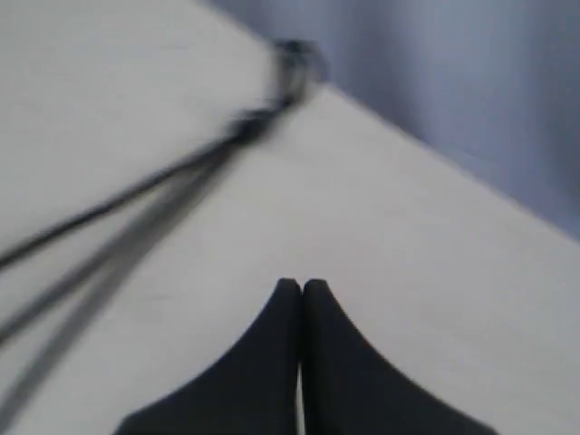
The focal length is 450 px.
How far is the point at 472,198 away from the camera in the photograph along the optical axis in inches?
17.57

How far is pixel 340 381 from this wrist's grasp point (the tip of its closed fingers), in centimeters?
5.1

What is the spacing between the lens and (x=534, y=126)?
0.67 m

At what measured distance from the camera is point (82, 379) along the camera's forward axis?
0.24 m

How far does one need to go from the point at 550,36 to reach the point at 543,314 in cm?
37.8

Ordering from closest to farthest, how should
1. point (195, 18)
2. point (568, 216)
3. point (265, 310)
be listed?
point (265, 310), point (195, 18), point (568, 216)

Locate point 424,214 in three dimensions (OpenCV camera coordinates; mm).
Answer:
(124, 14, 409)

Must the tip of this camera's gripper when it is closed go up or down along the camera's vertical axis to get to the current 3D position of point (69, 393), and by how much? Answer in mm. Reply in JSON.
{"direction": "down", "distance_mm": 66}

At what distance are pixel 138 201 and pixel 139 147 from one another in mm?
48

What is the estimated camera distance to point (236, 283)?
0.30m

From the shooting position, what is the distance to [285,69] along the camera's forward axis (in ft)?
1.46

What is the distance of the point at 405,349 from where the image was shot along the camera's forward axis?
32.5cm

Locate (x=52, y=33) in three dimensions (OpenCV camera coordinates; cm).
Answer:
(-19.3, -13.5, 36.6)

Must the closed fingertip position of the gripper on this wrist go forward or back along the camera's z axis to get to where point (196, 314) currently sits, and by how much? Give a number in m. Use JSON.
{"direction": "forward", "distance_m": 0.159}

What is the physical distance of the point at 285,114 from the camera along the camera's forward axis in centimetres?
41.3

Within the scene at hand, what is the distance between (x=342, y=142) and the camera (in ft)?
1.38

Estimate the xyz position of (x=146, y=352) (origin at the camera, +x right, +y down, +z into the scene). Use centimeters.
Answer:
(-8.2, 8.8, 25.7)

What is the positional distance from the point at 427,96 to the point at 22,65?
563 mm

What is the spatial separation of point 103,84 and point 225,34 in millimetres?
142

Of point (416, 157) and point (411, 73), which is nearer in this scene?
point (416, 157)

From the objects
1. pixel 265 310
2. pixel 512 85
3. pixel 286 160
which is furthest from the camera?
pixel 512 85

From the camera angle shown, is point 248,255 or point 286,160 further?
point 286,160

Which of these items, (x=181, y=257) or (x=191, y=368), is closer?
(x=191, y=368)

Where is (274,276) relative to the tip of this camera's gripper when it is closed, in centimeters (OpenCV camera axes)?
(-1.2, 2.1, 19.5)

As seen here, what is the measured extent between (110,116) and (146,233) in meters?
0.10

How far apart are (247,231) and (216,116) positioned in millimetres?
112

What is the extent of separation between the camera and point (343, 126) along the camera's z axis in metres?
0.43
